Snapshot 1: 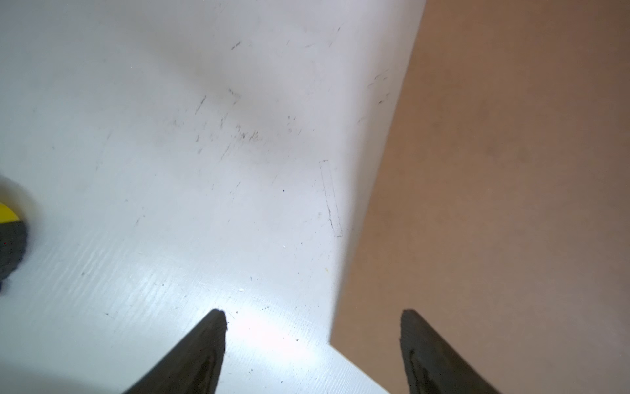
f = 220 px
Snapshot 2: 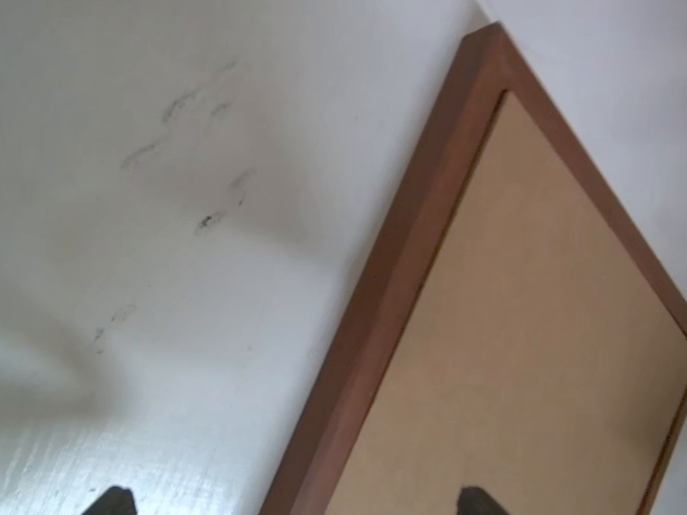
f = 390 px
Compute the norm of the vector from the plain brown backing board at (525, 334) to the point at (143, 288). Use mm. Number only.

176

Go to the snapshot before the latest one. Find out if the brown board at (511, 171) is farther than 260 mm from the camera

No.

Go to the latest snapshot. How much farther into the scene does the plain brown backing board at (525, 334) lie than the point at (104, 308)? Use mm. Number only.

101

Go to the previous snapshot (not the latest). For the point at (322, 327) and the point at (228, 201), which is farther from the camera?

point at (322, 327)

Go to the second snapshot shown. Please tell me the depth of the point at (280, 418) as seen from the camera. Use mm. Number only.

136

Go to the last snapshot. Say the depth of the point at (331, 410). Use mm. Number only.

135

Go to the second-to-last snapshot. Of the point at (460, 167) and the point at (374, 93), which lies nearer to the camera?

point at (460, 167)

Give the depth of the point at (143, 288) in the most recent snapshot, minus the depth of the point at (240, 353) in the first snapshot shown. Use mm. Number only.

-127

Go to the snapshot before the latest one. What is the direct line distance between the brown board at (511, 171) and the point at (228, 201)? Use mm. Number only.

245

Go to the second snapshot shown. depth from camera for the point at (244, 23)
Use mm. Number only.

115

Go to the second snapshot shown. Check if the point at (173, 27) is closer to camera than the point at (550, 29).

Yes.

